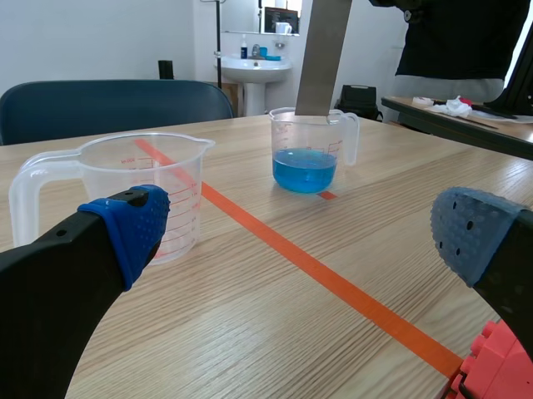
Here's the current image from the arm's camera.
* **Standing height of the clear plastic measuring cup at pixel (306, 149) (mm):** 90
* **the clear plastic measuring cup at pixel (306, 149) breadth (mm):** 89
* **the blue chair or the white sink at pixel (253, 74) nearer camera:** blue chair
